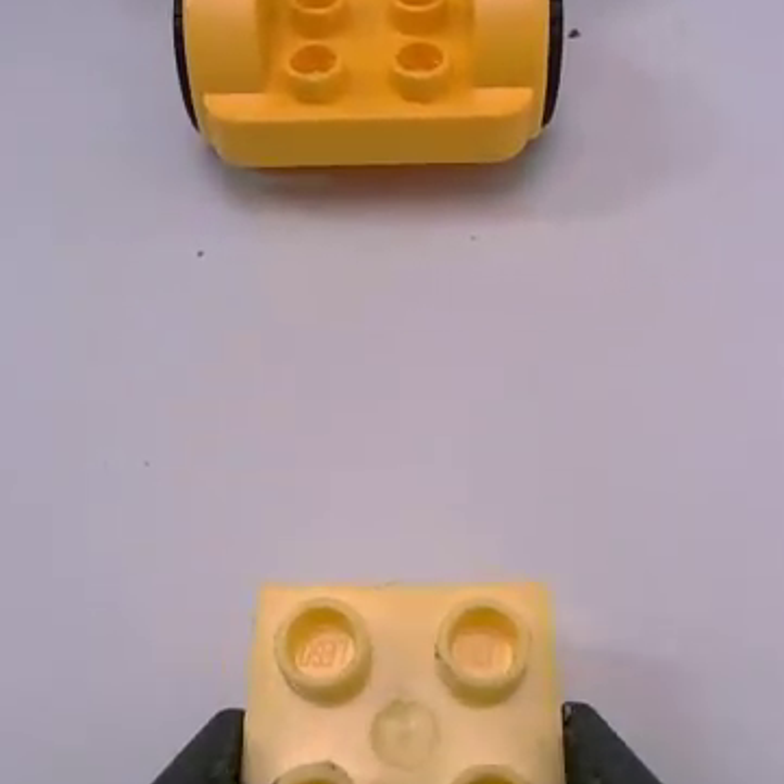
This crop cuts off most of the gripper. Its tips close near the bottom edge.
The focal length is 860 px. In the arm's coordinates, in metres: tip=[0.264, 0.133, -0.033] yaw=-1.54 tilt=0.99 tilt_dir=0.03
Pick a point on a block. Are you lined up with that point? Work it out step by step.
Block: at (405, 782)
Spot straight below the gripper: (408, 756)
Offset right in the picture ≈ 0.000 m
Offset up in the picture ≈ -0.005 m
Picture right, in the arm's axes = (cos(yaw), sin(yaw)) = (cos(-1.54), sin(-1.54)) = (0.031, -1.000)
Picture up, in the arm's axes = (-sin(yaw), cos(yaw)) = (1.000, 0.031)
Move = offset right × picture right + offset up × picture up = 0.000 × (0.031, -1.000) + (-0.005) × (1.000, 0.031) = (-0.005, 0.000) m
New position = tip + move = (0.264, 0.133) + (-0.005, 0.000) = (0.259, 0.133) m
Distance to move = √((-0.005)² + 0.000²) = 0.005 m
Lined up (within 0.02 m)? 0.005 < 0.02, so yes
